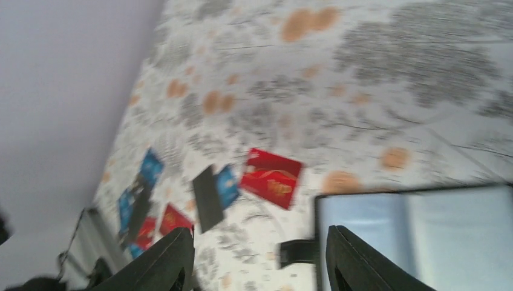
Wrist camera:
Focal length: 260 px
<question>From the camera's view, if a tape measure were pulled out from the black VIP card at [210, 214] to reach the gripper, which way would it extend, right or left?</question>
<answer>Right.</answer>
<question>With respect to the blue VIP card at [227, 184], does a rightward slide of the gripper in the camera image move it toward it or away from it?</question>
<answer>Away from it.</answer>
